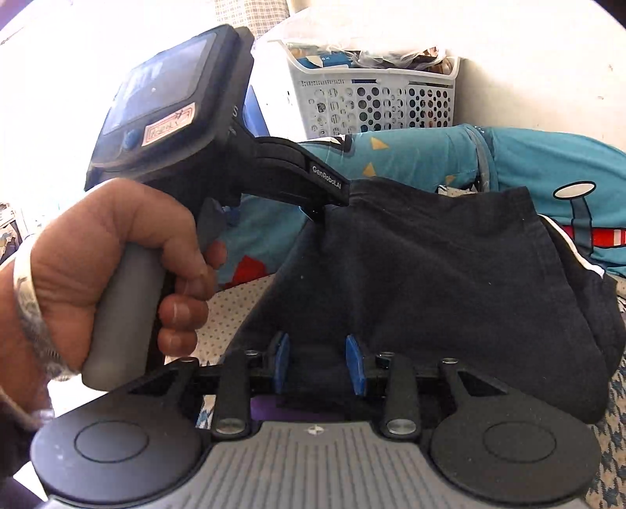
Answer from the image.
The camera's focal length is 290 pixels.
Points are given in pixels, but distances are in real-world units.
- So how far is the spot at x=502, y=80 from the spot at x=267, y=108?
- It comes to 48.1 centimeters.
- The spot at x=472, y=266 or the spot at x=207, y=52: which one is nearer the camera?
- The spot at x=207, y=52 is in front.
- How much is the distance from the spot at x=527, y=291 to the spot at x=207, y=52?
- Straight line: 22.8 centimeters.
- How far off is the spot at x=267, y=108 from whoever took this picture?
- Close to 49.9 centimeters.
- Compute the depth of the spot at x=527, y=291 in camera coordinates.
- 15.9 centimeters.
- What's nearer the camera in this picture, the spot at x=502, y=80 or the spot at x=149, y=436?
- The spot at x=149, y=436 is closer to the camera.
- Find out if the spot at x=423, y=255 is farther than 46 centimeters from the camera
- no
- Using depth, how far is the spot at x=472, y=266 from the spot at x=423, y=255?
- Roughly 3.8 centimeters in a straight line.
